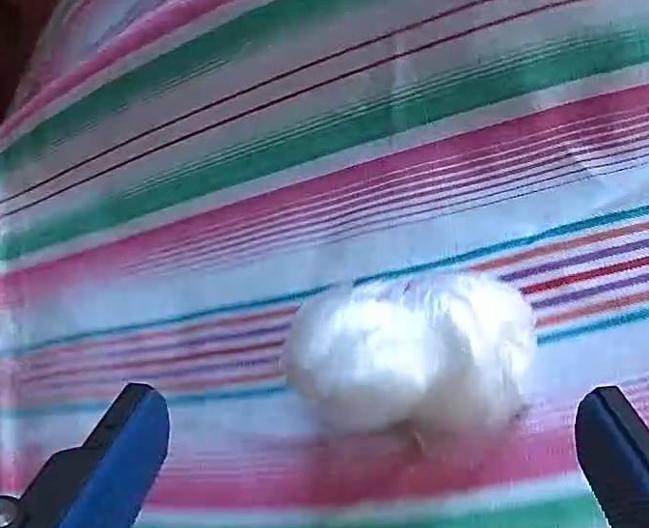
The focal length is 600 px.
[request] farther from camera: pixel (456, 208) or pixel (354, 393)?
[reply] pixel (456, 208)
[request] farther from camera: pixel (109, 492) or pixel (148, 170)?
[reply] pixel (148, 170)
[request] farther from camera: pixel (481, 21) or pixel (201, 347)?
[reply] pixel (201, 347)
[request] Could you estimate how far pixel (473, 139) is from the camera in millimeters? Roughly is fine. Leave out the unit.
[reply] 186
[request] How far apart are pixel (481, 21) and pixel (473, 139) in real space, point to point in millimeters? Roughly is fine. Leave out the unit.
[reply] 39
